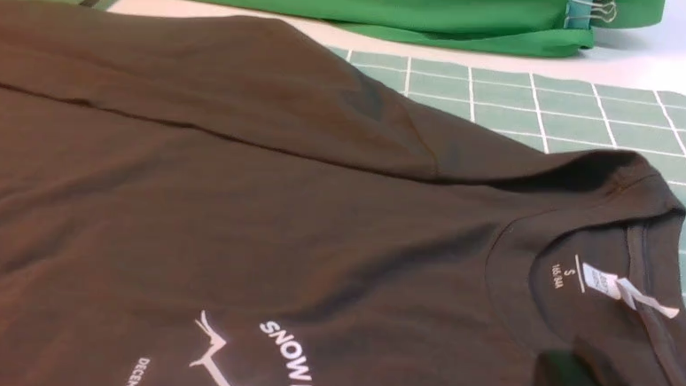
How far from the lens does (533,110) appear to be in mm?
578

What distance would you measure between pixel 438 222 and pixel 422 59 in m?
0.229

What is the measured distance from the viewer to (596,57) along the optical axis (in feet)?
2.225

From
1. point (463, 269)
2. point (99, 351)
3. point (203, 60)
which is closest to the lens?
point (99, 351)

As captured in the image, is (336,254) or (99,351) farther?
(336,254)

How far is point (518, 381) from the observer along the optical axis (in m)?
0.349

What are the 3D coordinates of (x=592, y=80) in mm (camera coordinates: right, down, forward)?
(198, -89, 636)

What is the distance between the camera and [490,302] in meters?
0.392

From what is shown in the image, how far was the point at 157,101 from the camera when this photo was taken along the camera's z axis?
53.5cm

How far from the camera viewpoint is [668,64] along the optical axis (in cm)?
67.7

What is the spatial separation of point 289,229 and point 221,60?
211 millimetres

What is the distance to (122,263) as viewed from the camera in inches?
15.48

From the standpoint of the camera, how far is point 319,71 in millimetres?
567

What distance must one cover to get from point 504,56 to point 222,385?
42.1 centimetres

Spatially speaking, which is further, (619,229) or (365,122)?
(365,122)

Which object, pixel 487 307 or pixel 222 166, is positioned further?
pixel 222 166

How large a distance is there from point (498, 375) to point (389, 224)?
0.381ft

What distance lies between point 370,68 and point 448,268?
0.801 ft

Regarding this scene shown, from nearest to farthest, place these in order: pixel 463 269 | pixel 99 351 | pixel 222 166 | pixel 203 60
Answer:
pixel 99 351 < pixel 463 269 < pixel 222 166 < pixel 203 60

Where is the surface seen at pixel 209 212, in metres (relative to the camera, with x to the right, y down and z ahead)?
(-0.072, 0.011, 0.436)

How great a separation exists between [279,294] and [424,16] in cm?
36.2

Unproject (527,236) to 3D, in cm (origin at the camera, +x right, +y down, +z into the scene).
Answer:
(10.2, 2.4, 44.1)

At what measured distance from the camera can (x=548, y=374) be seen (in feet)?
0.329
